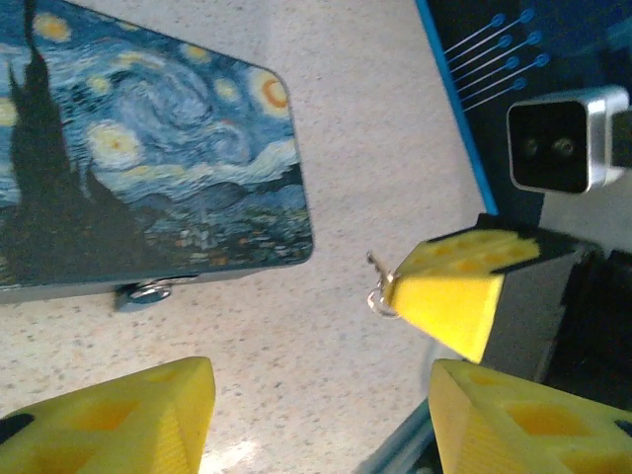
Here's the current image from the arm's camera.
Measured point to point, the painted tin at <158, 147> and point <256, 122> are 0.066 m apart.
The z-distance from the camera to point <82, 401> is 0.068 m.
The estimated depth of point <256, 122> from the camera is 0.231 m.
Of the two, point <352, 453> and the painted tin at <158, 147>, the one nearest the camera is the painted tin at <158, 147>.
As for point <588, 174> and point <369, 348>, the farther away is point <369, 348>.
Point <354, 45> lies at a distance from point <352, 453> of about 0.444 m.
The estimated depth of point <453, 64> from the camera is 0.683 m.
